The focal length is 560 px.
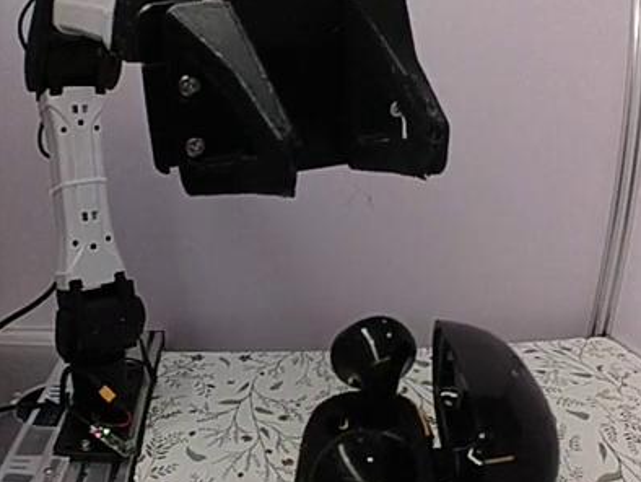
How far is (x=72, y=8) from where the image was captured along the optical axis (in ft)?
1.39

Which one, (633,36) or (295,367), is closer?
(295,367)

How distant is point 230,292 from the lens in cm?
77.7

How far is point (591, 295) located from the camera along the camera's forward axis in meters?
0.89

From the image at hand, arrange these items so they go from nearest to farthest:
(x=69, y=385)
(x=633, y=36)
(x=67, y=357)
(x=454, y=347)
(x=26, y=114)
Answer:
(x=454, y=347) → (x=67, y=357) → (x=69, y=385) → (x=26, y=114) → (x=633, y=36)

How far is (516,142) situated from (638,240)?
272mm

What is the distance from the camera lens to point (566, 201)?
32.75 inches

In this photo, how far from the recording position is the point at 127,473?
45.9 cm

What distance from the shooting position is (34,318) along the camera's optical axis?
2.385 feet

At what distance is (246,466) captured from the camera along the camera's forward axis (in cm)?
49.0

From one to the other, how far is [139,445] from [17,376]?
0.728ft

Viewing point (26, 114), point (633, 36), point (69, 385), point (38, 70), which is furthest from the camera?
point (633, 36)

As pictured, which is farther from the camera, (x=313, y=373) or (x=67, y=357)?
(x=313, y=373)

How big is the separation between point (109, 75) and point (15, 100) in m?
0.26

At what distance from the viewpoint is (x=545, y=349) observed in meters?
0.78

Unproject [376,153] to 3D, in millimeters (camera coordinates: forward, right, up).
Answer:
(181, 18, 29)

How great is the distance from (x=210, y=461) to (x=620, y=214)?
0.75 m

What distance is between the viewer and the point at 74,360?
20.11 inches

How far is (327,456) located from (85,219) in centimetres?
47.8

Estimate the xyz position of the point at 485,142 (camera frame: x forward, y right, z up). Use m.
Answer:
(0.784, 0.242, 0.146)

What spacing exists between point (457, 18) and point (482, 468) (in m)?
0.76

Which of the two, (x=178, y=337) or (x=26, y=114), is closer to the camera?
(x=26, y=114)

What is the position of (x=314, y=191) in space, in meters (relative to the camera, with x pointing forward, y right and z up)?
(0.762, -0.008, 0.068)
